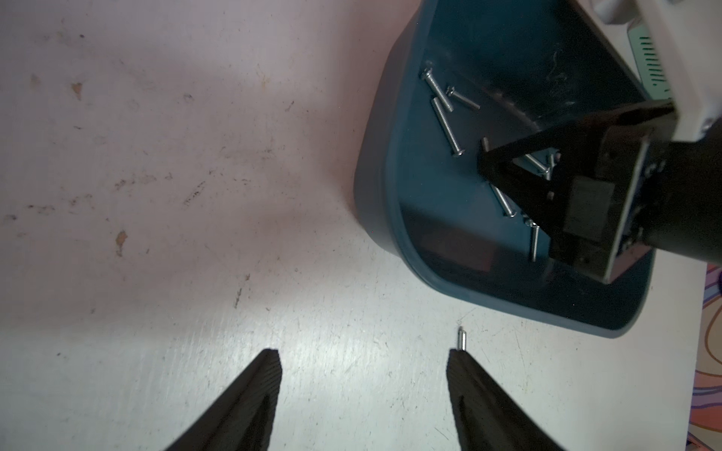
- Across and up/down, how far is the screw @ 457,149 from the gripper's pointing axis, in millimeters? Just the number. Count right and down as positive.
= [71, -49]
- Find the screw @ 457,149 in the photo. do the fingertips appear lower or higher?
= lower
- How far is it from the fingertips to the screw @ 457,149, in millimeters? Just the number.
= 152
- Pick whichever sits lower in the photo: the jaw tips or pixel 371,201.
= the jaw tips
